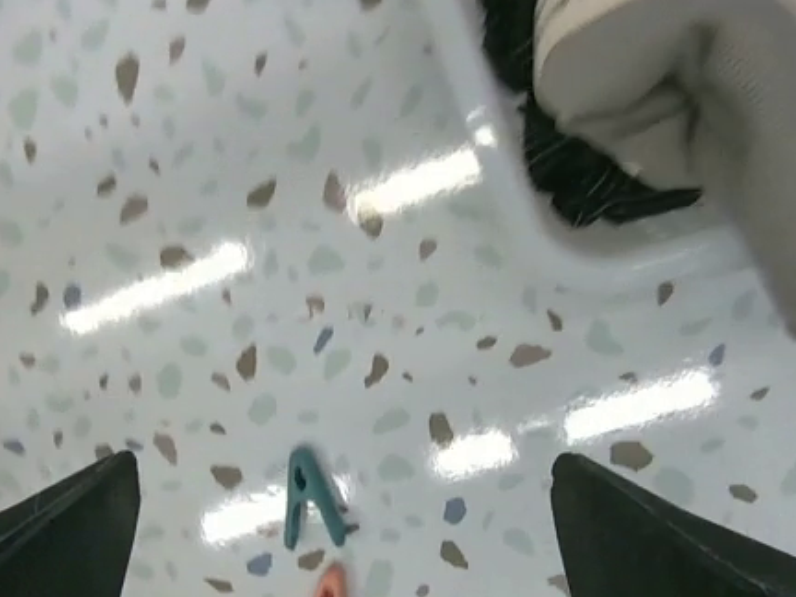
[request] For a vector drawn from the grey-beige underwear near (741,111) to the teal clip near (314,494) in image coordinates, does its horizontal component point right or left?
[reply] Left
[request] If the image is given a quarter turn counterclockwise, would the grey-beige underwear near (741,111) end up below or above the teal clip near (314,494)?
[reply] Above
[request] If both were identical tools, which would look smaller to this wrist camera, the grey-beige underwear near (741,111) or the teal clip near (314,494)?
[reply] The teal clip
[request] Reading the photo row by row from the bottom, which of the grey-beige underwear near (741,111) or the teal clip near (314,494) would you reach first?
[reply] The teal clip
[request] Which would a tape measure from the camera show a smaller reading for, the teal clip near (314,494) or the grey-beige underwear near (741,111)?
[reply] The grey-beige underwear
